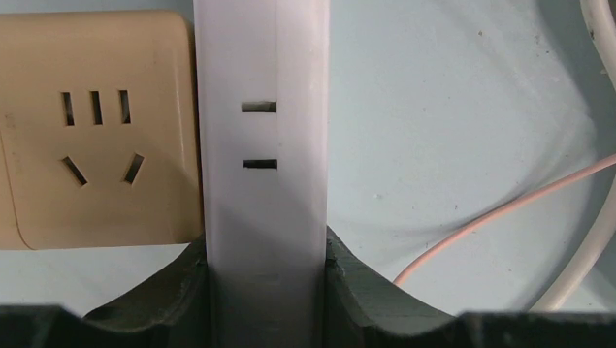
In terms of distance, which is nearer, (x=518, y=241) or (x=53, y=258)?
(x=518, y=241)

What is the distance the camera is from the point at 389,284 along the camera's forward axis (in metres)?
0.092

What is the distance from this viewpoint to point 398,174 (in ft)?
0.586

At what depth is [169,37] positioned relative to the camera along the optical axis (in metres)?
0.089

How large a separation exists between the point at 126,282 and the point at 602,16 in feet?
0.743

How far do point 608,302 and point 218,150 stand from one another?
0.587 ft

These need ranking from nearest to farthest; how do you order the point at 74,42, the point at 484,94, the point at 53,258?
the point at 74,42 < the point at 484,94 < the point at 53,258

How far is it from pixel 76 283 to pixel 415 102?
193 mm

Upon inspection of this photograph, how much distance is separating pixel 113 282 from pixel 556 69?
0.221 m

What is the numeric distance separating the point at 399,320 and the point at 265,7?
6.7 cm

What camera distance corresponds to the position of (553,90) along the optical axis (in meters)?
0.164

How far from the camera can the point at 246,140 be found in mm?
94

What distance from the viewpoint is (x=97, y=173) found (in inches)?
3.66

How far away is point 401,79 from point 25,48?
129mm

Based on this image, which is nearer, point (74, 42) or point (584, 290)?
point (74, 42)

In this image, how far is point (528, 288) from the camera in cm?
18.4

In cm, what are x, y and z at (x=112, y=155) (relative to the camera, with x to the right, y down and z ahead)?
(-4.5, -0.4, 9.2)

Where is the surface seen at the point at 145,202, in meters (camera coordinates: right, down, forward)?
(-0.039, 0.007, 0.096)

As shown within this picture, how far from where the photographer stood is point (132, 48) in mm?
88

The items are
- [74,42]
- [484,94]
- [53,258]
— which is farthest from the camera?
[53,258]

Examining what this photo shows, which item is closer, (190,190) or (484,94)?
(190,190)

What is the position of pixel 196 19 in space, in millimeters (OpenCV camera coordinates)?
(-24, -33, 89)

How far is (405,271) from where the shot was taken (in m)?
0.189
